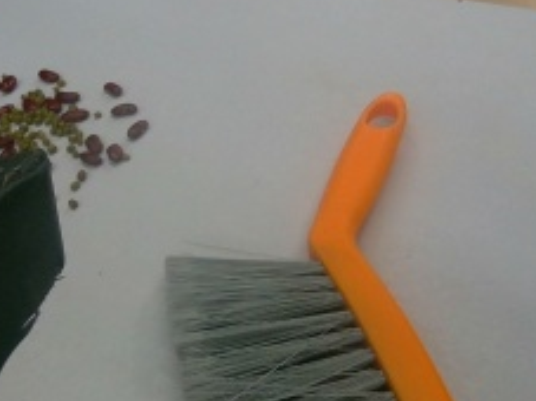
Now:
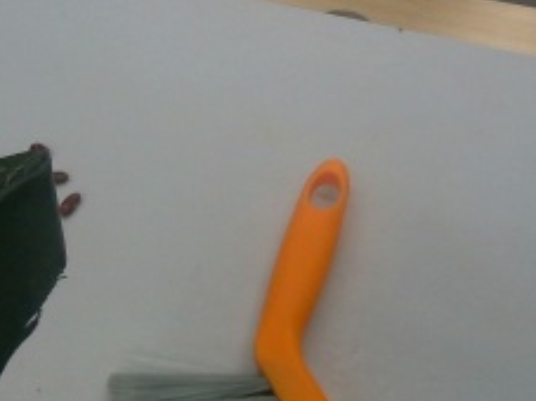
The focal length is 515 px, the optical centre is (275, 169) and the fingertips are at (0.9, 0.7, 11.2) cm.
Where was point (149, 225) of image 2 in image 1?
[211, 144]
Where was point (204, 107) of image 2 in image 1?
[265, 56]
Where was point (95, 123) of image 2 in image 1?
[164, 68]
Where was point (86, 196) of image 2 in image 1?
[153, 123]
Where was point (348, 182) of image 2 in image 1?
[405, 110]
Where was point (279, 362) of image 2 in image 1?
[334, 247]
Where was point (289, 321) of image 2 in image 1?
[345, 216]
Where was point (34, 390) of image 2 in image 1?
[96, 273]
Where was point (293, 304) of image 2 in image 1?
[349, 203]
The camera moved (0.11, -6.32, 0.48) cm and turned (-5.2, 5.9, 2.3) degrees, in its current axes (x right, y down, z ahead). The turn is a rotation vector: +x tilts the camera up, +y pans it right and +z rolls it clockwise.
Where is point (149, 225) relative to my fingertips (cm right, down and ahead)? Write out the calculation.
In image 1: (211, 144)
Lens distortion: small
With the camera's turn undone = (211, 144) rotated by (5.2, -5.9, -2.3) degrees = (154, 100)
Parallax in y = 100 − 225 = -125 px
Pixels from centre = 100 − 169 = -69 px
Depth = (focal length × move down − pixels from centre × move ahead) ÷ parallax = (515 × (-6.32) − (-69) × 0.48) ÷ (-125) = (-3254.8 − (-33.12)) ÷ (-125) = -3221.68 ÷ (-125) = 25.8 cm
Right of the camera = (x − centre x) × depth ÷ focal length = (149 − 275) × 25.8 ÷ 515 = -6.3 cm
Down from the camera = (y − centre y) × depth ÷ focal length = (225 − 169) × 25.8 ÷ 515 = 2.8 cm
From the fingertips = (right, down, depth) − fingertips = (-6.3, 2.8, 25.8) − (0.9, 0.7, 11.2) = (-7.2, 2.1, 14.6) cm
Would the fingertips close on that exact spot? no
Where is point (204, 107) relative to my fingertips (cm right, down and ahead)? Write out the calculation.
In image 1: (265, 56)
Lens distortion: small
With the camera's turn undone = (265, 56) rotated by (5.2, -5.9, -2.3) degrees = (205, 6)
Parallax in y = 6 − 107 = -101 px
Pixels from centre = 6 − 169 = -163 px
Depth = (focal length × move down − pixels from centre × move ahead) ÷ parallax = (515 × (-6.32) − (-163) × 0.48) ÷ (-101) = (-3254.8 − (-78.24)) ÷ (-101) = -3176.56 ÷ (-101) = 31.5 cm
Right of the camera = (x − centre x) × depth ÷ focal length = (204 − 275) × 31.5 ÷ 515 = -4.3 cm
Down from the camera = (y − centre y) × depth ÷ focal length = (107 − 169) × 31.5 ÷ 515 = -3.8 cm
From the fingertips = (right, down, depth) − fingertips = (-4.3, -3.8, 31.5) − (0.9, 0.7, 11.2) = (-5.2, -4.5, 20.3) cm
Would the fingertips close on that exact spot? no
